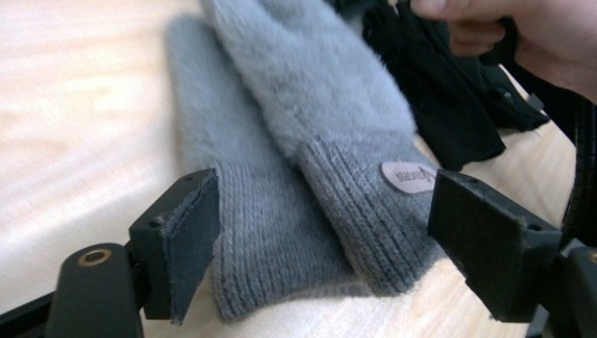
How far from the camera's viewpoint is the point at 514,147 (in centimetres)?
30.3

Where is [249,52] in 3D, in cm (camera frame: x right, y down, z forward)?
(-2.6, -6.2, 16.2)

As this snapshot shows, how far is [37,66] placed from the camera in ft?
0.462

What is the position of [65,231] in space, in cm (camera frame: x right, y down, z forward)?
(-9.1, 2.4, 11.8)

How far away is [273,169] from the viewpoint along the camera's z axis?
0.155 metres

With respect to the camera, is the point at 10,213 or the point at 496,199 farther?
the point at 10,213

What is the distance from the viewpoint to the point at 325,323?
14.6 cm

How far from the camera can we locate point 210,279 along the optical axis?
0.377ft

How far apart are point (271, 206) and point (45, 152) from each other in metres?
0.097

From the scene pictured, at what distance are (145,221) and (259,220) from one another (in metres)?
0.063

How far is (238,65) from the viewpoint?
0.544 feet

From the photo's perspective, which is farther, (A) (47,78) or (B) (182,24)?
(B) (182,24)

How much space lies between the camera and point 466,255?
85mm

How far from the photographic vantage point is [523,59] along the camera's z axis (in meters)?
0.217

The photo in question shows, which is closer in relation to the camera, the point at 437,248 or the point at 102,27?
the point at 437,248

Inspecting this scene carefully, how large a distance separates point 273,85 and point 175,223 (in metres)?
0.102

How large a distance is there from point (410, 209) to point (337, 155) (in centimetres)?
3.6

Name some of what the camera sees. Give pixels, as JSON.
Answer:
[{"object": "ribbed cuffs", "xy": [317, 211]}]
